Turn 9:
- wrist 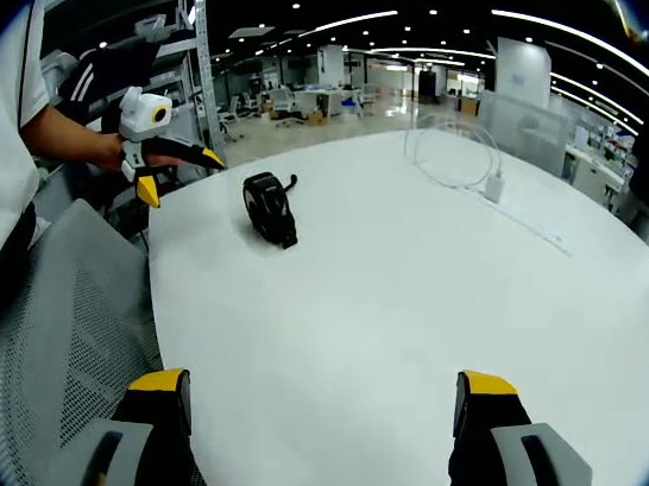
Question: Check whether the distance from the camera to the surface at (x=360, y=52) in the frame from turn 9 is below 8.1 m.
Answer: Yes.

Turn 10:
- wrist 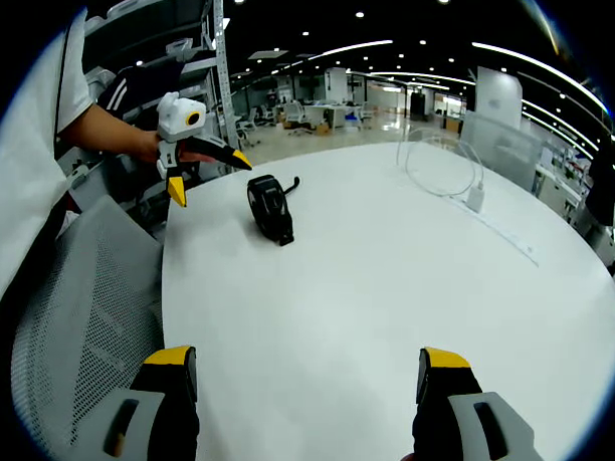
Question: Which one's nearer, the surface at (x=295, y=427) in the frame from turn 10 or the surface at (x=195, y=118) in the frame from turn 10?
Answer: The surface at (x=295, y=427) in the frame from turn 10.

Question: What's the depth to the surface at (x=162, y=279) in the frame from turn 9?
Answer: ~0.289 m.

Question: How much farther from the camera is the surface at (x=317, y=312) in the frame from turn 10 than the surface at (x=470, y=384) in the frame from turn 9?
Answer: 0.130 m.

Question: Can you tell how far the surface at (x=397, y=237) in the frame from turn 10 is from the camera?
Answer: ~0.305 m.

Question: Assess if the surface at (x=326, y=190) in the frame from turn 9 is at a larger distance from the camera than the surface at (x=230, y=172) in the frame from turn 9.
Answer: No.

